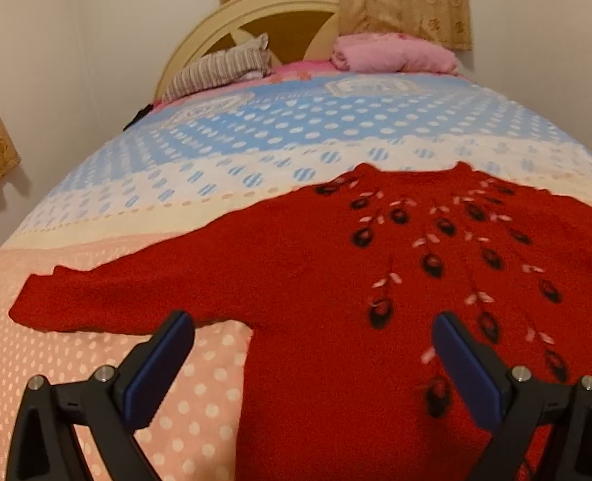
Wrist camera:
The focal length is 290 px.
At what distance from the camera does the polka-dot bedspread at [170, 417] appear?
About 163 millimetres.
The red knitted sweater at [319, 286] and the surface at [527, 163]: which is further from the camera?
The surface at [527, 163], it's more distant.
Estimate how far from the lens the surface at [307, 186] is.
It's roughly 365 millimetres from the lens.
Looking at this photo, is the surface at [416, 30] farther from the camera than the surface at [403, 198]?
yes
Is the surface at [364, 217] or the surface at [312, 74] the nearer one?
The surface at [364, 217] is the nearer one.
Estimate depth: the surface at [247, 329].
About 218 millimetres from the camera.
